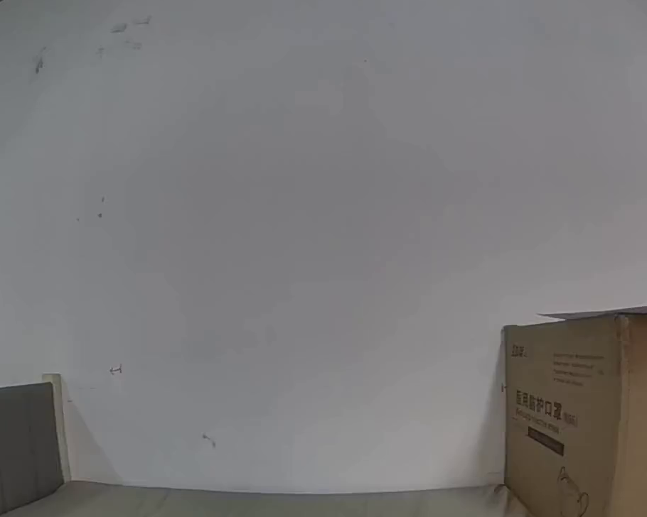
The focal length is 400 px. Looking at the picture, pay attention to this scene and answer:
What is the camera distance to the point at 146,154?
4.522ft

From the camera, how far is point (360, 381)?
1.142 m

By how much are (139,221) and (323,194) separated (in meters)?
0.635

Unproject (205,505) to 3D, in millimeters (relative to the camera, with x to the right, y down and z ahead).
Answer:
(-352, 677, 963)

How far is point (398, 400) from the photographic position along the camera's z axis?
112.0 cm

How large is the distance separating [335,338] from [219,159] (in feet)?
2.347

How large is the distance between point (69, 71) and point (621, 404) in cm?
225.9

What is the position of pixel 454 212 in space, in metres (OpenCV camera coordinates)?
(0.404, -0.153, 1.221)

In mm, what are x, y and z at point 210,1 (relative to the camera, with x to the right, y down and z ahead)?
(-498, -1131, 1522)

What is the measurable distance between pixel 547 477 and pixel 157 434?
1159mm

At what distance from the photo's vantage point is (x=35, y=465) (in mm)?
972

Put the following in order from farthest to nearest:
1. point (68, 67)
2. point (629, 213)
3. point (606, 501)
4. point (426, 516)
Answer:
1. point (68, 67)
2. point (629, 213)
3. point (426, 516)
4. point (606, 501)

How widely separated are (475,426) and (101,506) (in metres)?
1.160

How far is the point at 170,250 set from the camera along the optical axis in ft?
4.222

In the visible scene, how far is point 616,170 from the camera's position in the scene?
1.195 meters

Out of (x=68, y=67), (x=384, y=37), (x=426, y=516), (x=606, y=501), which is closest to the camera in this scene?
(x=606, y=501)

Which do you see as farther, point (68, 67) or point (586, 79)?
point (68, 67)

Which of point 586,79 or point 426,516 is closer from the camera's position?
point 426,516

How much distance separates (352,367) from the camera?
3.783ft

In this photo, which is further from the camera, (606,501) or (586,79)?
(586,79)

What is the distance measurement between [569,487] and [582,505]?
2.51 inches

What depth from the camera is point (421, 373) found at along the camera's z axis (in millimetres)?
1131

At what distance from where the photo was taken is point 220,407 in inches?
45.77
